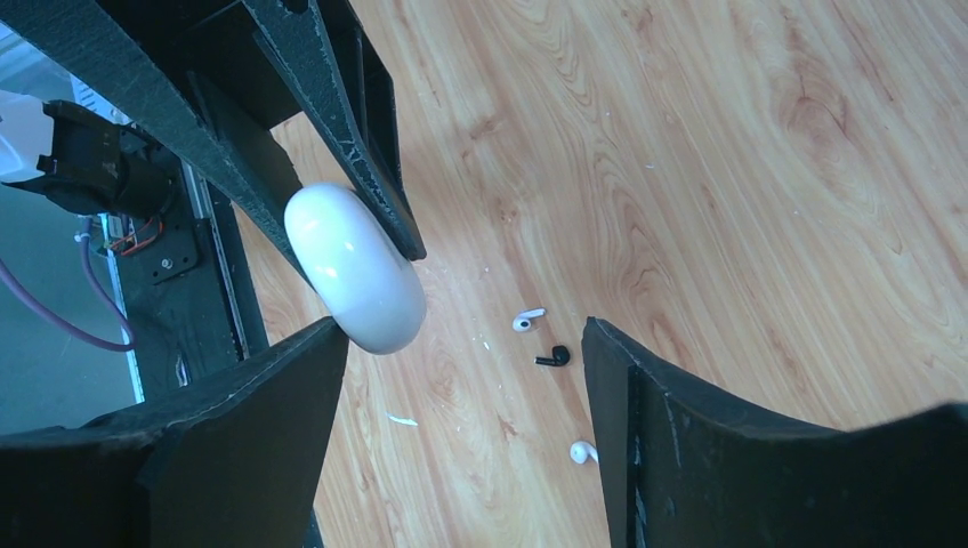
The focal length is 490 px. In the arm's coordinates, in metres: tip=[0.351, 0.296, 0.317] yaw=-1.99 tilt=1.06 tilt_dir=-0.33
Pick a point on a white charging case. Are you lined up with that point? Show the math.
White charging case: pixel (364, 280)
Going straight down, the gripper lands at: (531, 348)
Error right in the picture ≈ -0.021 m
Error up in the picture ≈ 0.013 m
Picture right, in the arm's axes = (cos(yaw), sin(yaw)) = (cos(-1.99), sin(-1.99)) = (-0.407, -0.913)
Picture up, in the arm's axes = (-sin(yaw), cos(yaw)) = (0.913, -0.407)
Move = error right × picture right + error up × picture up = -0.021 × (-0.407, -0.913) + 0.013 × (0.913, -0.407) = (0.020, 0.014) m
Goal = tip + move = (0.351, 0.296) + (0.020, 0.014) = (0.371, 0.310) m
Distance to move = √(0.020² + 0.014²) = 0.024 m
Lined up (within 0.02 m)? 0.024 ≥ 0.02, so no
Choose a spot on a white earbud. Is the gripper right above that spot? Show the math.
White earbud: pixel (582, 450)
Going straight down, the gripper lands at: (531, 348)
Error right in the picture ≈ 0.041 m
Error up in the picture ≈ -0.086 m
Picture right, in the arm's axes = (cos(yaw), sin(yaw)) = (cos(-1.99), sin(-1.99)) = (-0.407, -0.913)
Picture up, in the arm's axes = (-sin(yaw), cos(yaw)) = (0.913, -0.407)
Move = error right × picture right + error up × picture up = 0.041 × (-0.407, -0.913) + (-0.086) × (0.913, -0.407) = (-0.095, -0.002) m
Goal = tip + move = (0.351, 0.296) + (-0.095, -0.002) = (0.256, 0.294) m
Distance to move = √((-0.095)² + (-0.002)²) = 0.095 m
Lined up (within 0.02 m)? 0.095 ≥ 0.02, so no
